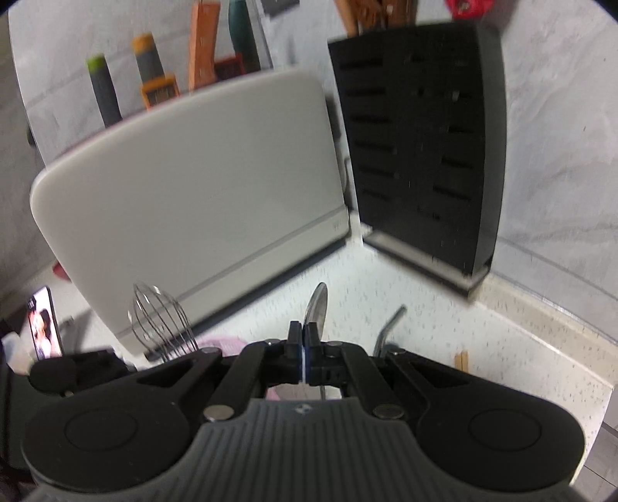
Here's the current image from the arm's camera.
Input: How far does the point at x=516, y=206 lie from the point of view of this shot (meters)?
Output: 0.214 m.
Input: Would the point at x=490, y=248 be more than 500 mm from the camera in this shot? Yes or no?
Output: No.
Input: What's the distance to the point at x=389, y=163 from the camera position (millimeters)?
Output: 264 mm.
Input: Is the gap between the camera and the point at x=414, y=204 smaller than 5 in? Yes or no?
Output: No.
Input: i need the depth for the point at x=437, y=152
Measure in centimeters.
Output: 21.1 cm.
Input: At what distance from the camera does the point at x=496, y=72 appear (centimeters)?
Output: 14.7 cm.
